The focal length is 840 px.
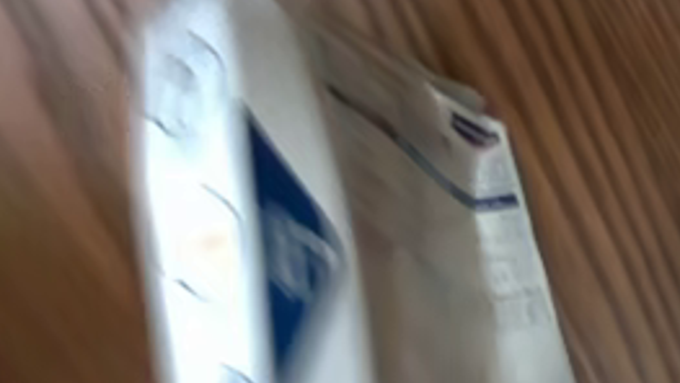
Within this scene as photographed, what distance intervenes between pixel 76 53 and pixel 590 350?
0.481ft

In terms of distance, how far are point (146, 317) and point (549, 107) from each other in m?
0.129

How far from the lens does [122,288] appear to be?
0.244m

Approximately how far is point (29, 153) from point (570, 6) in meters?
0.146

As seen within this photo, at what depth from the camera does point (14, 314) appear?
26.1 centimetres

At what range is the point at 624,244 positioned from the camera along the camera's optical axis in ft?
0.620

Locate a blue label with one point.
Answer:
[288, 252]

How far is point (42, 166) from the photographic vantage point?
0.238 meters

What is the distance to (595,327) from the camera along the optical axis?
199mm

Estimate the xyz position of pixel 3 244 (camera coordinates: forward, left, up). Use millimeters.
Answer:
(253, 93, -16)

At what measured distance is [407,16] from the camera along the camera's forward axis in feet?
0.624

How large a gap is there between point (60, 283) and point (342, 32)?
0.114m

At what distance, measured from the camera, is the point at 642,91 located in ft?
0.579

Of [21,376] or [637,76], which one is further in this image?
[21,376]

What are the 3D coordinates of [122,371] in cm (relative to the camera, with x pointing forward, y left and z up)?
(25.5, 6.2, -5.3)

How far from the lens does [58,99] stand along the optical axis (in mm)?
229

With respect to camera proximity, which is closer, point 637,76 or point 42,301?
point 637,76
